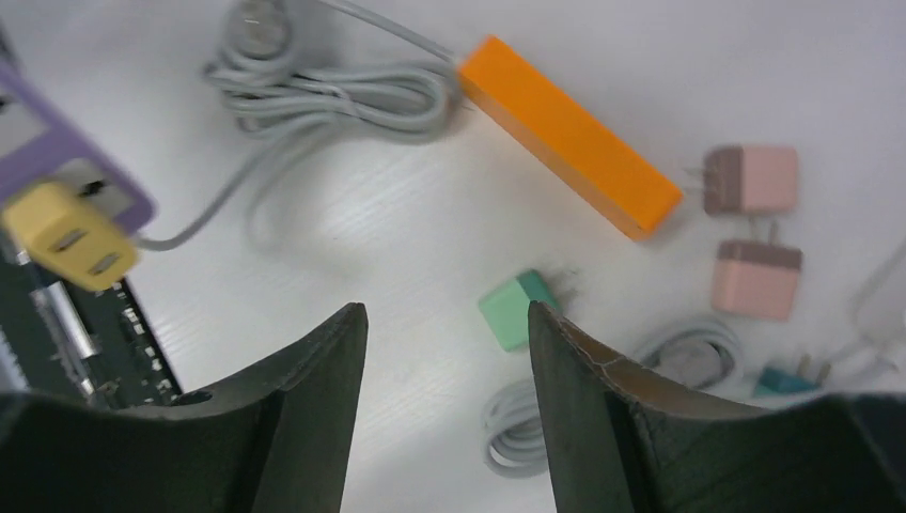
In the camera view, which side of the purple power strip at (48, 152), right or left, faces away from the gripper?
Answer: left
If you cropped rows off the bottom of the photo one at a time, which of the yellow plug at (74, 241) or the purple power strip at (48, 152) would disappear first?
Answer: the yellow plug
